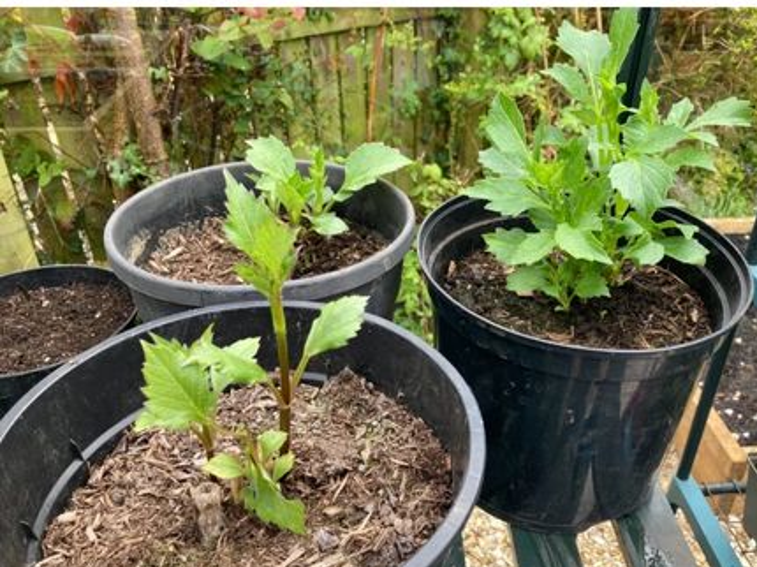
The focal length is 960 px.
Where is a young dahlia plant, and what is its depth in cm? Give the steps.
Pixel: (594, 173)
Edge pixels: (537, 289), (636, 14)
Apparent size = √((636 − 537)² + (289 − 14)²) = 292 px
Actual size ≈ 21.0 cm
Depth = focal length × actual size / apparent size = 960 × 21.0 / 292 = 69.0 cm
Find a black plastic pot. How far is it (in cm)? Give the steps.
Pixel: (573, 391)
Edge pixels: (418, 250), (657, 462)
Apparent size = √((657 − 418)² + (462 − 250)²) = 319 px
Actual size ≈ 23.0 cm
Depth = focal length × actual size / apparent size = 960 × 23.0 / 319 = 69.2 cm
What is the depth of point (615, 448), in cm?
68.9
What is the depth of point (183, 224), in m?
0.882
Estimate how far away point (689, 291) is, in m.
0.752
